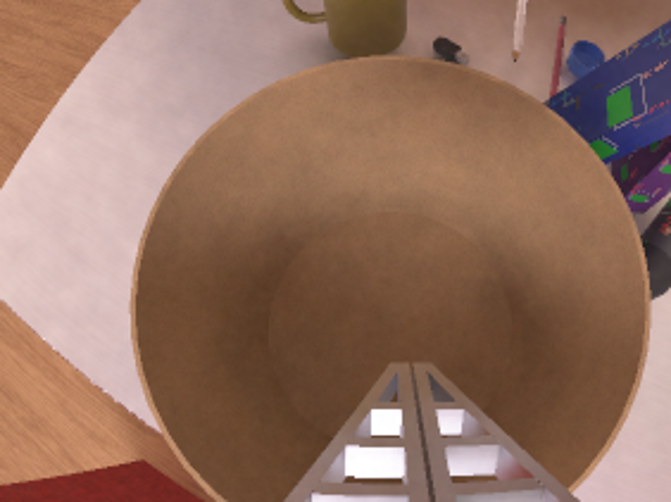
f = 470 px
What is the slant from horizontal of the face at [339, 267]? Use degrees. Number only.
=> 0
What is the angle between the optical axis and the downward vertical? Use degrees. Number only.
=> 18
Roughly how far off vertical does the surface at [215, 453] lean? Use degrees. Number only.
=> 7
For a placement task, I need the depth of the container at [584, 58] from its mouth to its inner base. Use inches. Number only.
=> 0.6
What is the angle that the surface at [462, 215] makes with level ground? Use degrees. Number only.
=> 77
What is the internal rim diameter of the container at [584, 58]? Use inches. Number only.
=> 1.3
